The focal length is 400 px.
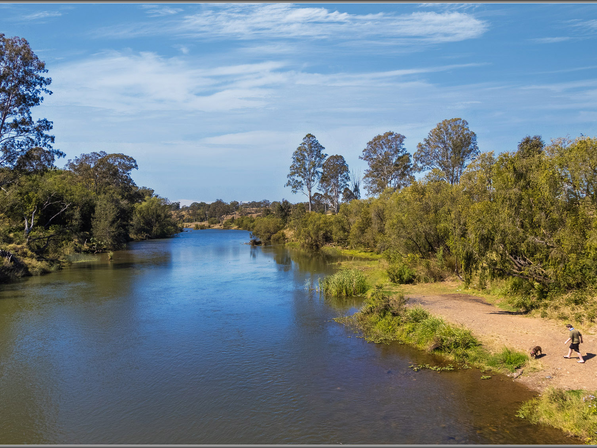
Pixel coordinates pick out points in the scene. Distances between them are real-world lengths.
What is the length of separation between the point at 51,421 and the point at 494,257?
63.2ft

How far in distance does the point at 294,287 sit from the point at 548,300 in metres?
16.8

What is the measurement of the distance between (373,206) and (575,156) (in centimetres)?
3077

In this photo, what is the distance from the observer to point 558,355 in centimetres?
1289

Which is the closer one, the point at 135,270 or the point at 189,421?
the point at 189,421

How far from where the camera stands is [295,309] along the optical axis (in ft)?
75.4

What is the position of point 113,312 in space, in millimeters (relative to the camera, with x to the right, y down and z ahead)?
(-10375, 4949, 22805)

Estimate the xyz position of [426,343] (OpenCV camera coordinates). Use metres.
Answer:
(5.10, 4.73, 15.71)

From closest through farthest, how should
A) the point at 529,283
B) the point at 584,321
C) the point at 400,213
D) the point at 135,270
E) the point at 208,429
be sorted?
the point at 208,429 < the point at 584,321 < the point at 529,283 < the point at 400,213 < the point at 135,270

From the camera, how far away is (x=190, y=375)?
46.2 ft

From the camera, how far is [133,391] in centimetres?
1287

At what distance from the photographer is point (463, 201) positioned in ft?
76.4

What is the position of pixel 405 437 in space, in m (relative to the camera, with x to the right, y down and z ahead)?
(2.64, 5.25, 9.77)

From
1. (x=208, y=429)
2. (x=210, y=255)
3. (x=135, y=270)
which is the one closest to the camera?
(x=208, y=429)

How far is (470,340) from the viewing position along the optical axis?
1461cm

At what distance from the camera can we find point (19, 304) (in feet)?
79.4

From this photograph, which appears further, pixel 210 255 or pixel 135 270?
pixel 210 255

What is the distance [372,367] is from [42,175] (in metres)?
42.8

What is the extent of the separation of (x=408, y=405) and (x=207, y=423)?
5.63m

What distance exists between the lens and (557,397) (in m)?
10.3

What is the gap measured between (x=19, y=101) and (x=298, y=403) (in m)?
36.6

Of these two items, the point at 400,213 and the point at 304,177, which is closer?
the point at 400,213

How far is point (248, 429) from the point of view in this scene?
10609 millimetres
